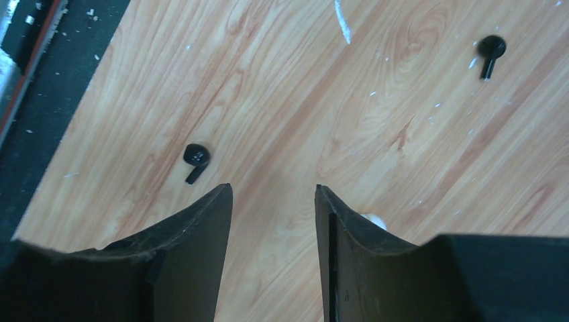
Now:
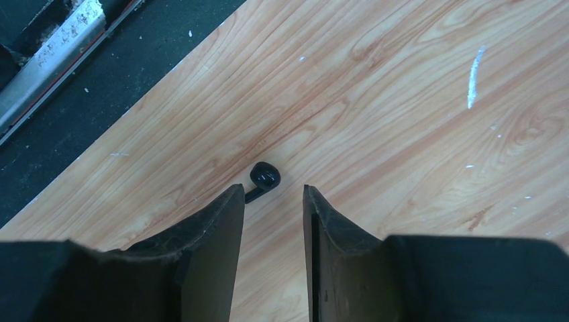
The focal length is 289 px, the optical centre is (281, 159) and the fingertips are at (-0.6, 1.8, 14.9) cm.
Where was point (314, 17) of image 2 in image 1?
[184, 10]
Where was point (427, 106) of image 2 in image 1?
[312, 53]
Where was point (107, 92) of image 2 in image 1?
[48, 128]
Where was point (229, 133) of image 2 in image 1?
[155, 128]
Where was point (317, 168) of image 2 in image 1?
[239, 135]
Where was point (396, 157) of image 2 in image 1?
[305, 105]
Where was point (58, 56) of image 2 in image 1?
out of view
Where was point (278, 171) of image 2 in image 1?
[206, 147]
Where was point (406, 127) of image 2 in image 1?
[302, 76]
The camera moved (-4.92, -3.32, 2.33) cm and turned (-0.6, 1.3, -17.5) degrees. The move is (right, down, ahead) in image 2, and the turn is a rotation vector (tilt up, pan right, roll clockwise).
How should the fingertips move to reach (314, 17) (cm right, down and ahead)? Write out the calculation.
Match in image 1: (184, 10)
Lens distortion: small
Without the rotation = (184, 10) rotated by (0.6, -1.3, 17.5) degrees = (227, -18)
Disparity in x = 227 - 314 = -87 px
Pixels from centre = 227 - 281 = -54 px
Depth = (focal length * move right - pixels from centre * move ahead) / disparity = (289 * (-4.92) - (-54) * 2.33) / (-87) = (-1421.88 - (-125.82)) / (-87) = -1296.06 / (-87) = 14.9 cm
Right of the camera = (x - centre x) * depth / focal length = (314 - 281) * 14.9 / 289 = 1.7 cm
Down from the camera = (y - centre y) * depth / focal length = (17 - 159) * 14.9 / 289 = -7.3 cm
From the fingertips = (right, down, depth) - fingertips = (1.7, -7.3, 14.9) - (-0.6, 1.8, 14.9) = (2.3, -9.1, 0.0) cm
Is that point where the fingertips would close? no
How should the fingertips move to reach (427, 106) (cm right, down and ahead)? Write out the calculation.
Match in image 1: (312, 53)
Lens distortion: small
Without the rotation = (312, 53) rotated by (0.6, -1.3, 17.5) degrees = (336, 63)
Disparity in x = 336 - 427 = -91 px
Pixels from centre = 336 - 281 = 55 px
Depth = (focal length * move right - pixels from centre * move ahead) / disparity = (289 * (-4.92) - 55 * 2.33) / (-91) = (-1421.88 - 128.15) / (-91) = -1550.03 / (-91) = 17.0 cm
Right of the camera = (x - centre x) * depth / focal length = (427 - 281) * 17.0 / 289 = 8.6 cm
Down from the camera = (y - centre y) * depth / focal length = (106 - 159) * 17.0 / 289 = -3.1 cm
From the fingertips = (right, down, depth) - fingertips = (8.6, -3.1, 17.0) - (-0.6, 1.8, 14.9) = (9.2, -4.9, 2.1) cm
Is that point where the fingertips would close? no
